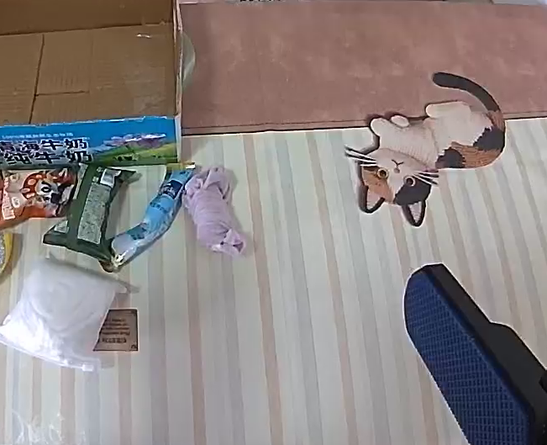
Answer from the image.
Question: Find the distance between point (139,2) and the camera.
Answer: 705 mm

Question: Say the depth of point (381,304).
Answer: 633 mm

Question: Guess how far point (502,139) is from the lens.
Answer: 748 mm

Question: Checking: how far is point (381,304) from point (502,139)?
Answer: 332 mm

